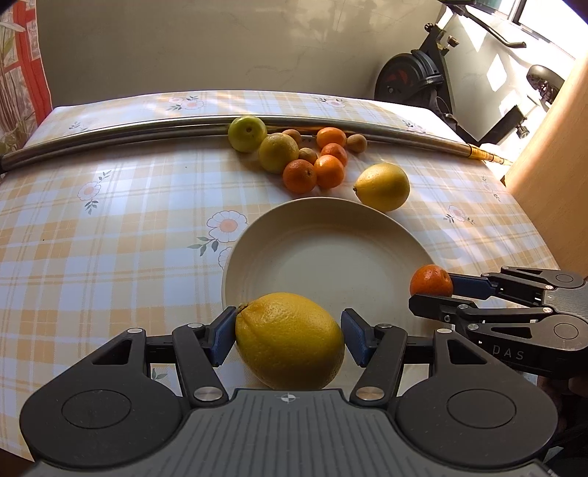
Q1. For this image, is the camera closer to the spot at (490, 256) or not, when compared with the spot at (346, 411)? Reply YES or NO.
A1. NO

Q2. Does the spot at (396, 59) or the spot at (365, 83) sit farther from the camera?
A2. spot at (365, 83)

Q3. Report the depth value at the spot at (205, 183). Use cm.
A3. 28.3

